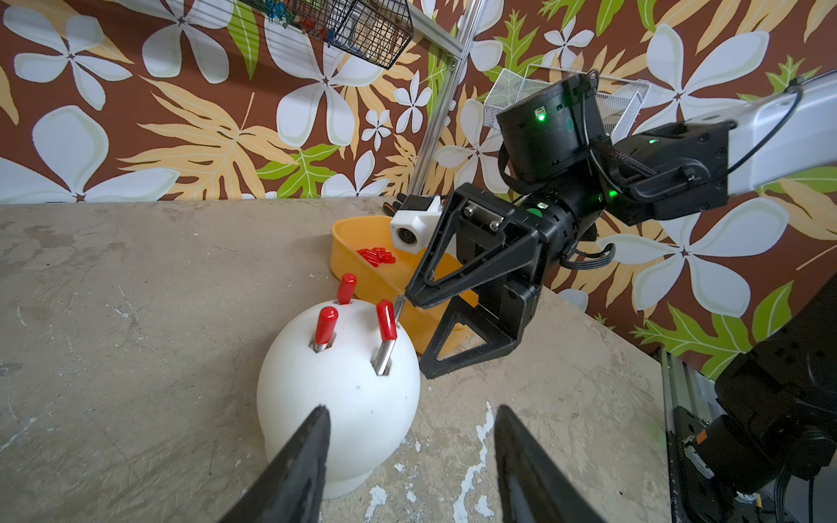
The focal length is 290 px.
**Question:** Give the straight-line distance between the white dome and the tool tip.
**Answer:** approximately 9.4 cm

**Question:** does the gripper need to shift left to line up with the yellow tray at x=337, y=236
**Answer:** yes

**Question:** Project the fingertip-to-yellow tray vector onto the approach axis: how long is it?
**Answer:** approximately 30.7 cm

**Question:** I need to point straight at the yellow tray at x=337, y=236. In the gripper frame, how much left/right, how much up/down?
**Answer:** left 10.7 cm, down 6.8 cm

